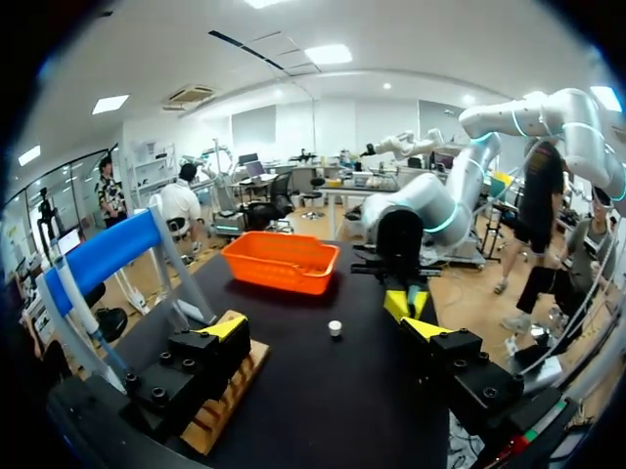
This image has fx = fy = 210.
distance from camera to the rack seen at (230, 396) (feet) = 0.8
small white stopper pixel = (335, 329)
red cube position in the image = Not found.
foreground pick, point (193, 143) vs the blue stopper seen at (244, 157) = Blue stopper not visible.
